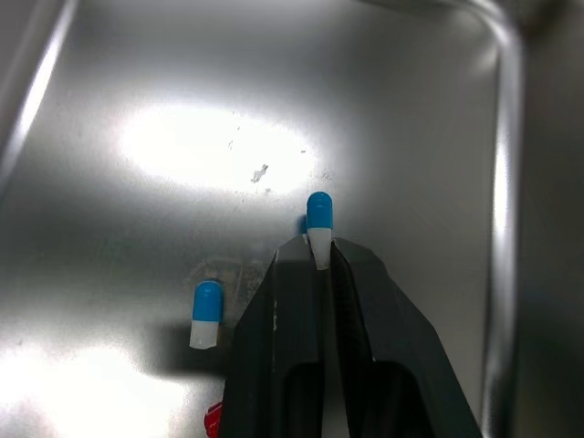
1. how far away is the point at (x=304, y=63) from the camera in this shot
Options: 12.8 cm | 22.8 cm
12.8 cm
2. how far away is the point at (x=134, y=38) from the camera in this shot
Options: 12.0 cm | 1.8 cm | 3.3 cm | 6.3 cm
12.0 cm
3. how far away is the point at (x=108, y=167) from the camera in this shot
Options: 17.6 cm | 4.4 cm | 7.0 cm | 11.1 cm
11.1 cm
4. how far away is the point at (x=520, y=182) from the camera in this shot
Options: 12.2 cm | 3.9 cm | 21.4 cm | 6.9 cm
12.2 cm
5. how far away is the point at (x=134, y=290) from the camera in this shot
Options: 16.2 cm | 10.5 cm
10.5 cm
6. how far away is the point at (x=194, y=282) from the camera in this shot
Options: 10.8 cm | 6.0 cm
10.8 cm
